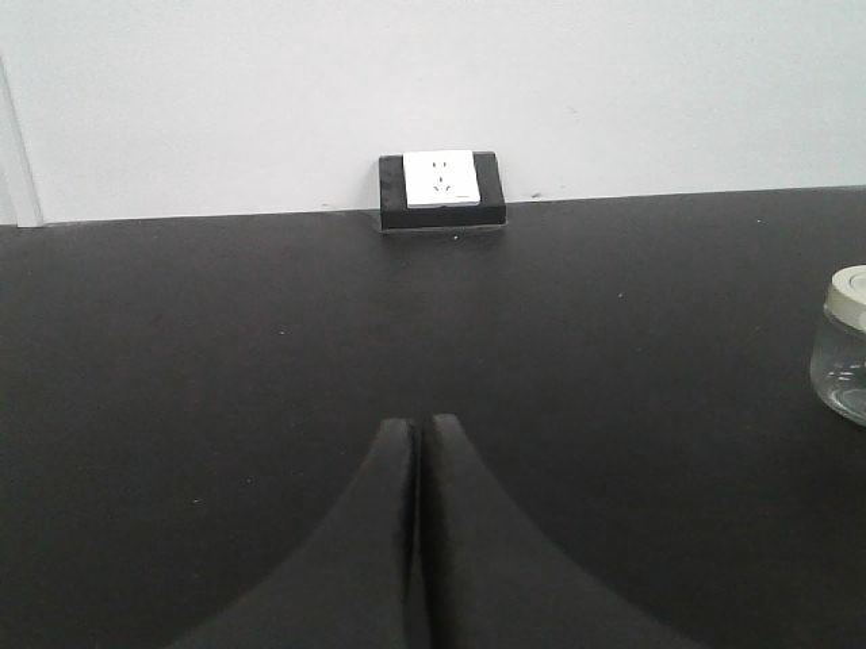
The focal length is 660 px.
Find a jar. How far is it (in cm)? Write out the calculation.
Location: (836, 368)
Edges: (838, 272), (838, 411)
Span in pixels = 411 − 272 = 139 px
True span ≈ 8.3 cm
Distance = focal length × true span / span in pixels = 660 × 8.3 / 139 = 39.4 cm
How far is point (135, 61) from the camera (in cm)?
77.2
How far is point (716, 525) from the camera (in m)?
0.330
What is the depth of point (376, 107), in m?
0.810
